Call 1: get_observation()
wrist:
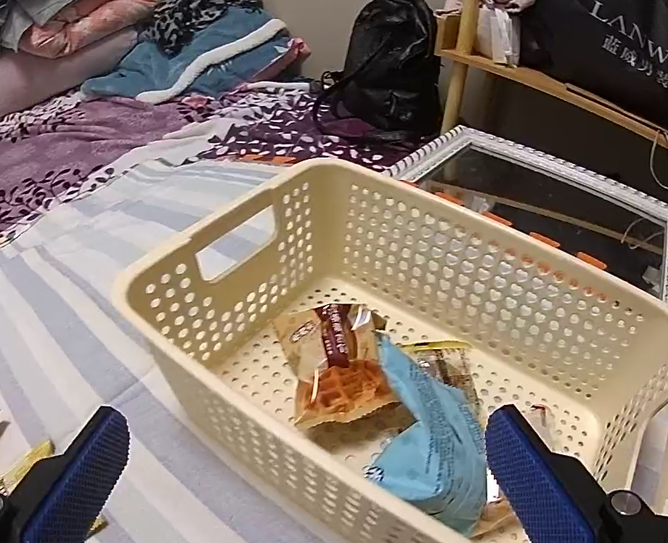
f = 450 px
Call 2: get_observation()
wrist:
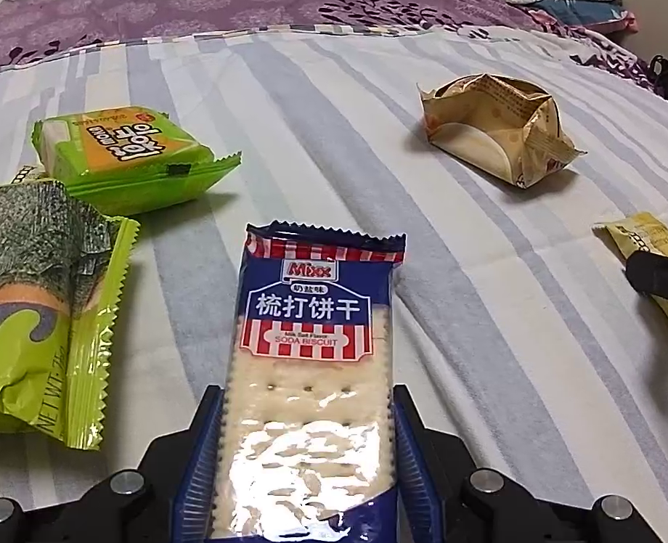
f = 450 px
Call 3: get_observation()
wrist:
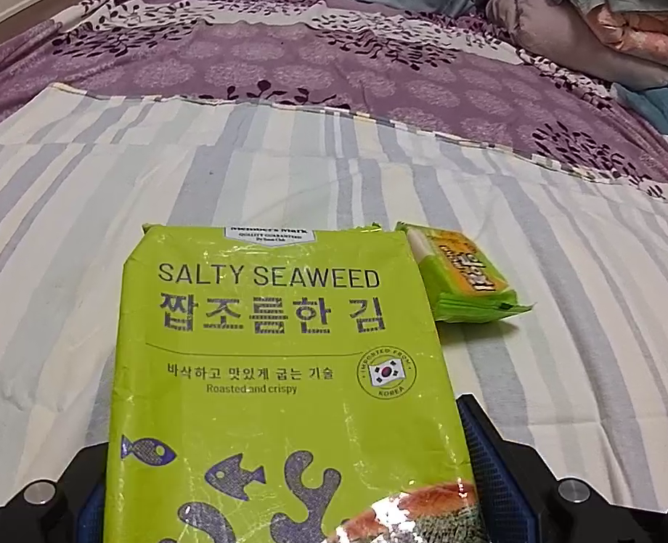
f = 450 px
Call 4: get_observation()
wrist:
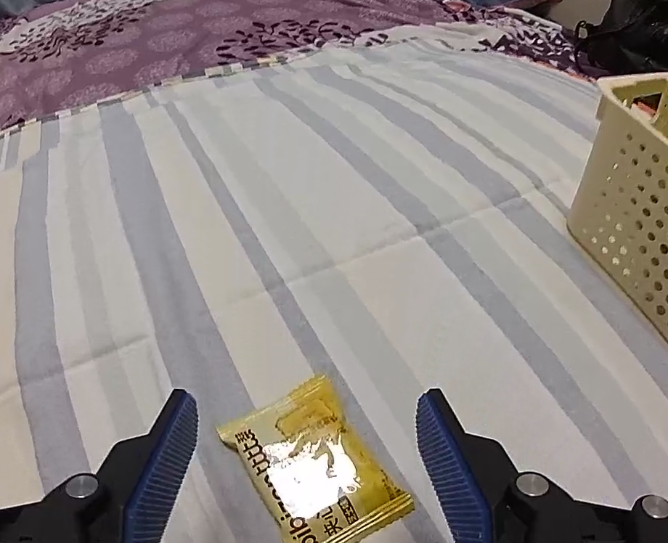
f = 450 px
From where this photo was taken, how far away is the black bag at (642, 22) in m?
Depth: 0.663 m.
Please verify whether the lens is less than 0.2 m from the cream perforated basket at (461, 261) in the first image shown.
No
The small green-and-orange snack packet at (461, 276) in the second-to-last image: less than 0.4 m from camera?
Yes
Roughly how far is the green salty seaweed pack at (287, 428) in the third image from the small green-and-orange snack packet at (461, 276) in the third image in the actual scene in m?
Roughly 0.166 m in a straight line.
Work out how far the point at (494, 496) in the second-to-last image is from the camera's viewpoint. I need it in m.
Approximately 0.083 m.
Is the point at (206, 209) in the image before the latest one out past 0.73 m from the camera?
No
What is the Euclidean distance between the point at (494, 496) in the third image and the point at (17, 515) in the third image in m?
roughly 0.097 m
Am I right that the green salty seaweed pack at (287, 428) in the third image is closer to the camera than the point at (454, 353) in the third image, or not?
Yes
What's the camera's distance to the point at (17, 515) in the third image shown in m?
Depth: 0.058 m.
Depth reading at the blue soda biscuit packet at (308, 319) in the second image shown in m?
Somewhere near 0.125 m.
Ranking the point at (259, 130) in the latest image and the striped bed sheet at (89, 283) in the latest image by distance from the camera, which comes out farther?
The point at (259, 130) in the latest image sits farther back.
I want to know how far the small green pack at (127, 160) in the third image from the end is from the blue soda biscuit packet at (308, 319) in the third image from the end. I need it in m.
Straight line: 0.089 m.
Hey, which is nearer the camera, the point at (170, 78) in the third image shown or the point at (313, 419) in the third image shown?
The point at (313, 419) in the third image shown is nearer.
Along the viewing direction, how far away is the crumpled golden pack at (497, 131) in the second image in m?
Roughly 0.208 m.
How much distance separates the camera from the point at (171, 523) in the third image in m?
0.072 m, roughly.
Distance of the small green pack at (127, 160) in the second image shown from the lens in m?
The small green pack at (127, 160) in the second image shown sits about 0.146 m away.
